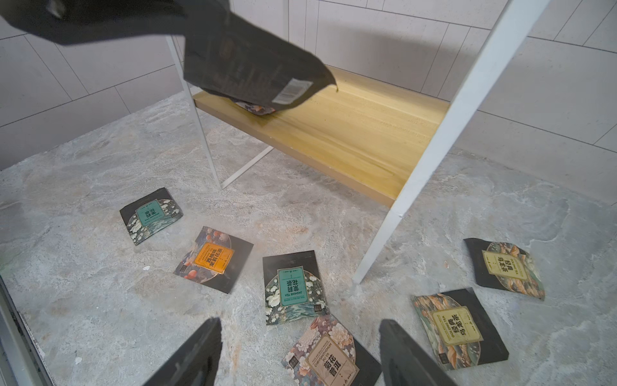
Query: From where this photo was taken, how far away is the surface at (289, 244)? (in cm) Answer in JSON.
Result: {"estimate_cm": 34.4}
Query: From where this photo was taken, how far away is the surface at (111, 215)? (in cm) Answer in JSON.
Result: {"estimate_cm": 37.7}
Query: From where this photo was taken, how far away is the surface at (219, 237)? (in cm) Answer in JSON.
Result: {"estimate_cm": 35.2}
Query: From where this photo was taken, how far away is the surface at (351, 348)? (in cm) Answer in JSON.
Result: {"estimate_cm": 25.8}
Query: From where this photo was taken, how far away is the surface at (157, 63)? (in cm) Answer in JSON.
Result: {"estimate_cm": 64.2}
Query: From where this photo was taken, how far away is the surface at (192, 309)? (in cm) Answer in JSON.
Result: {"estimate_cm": 28.6}
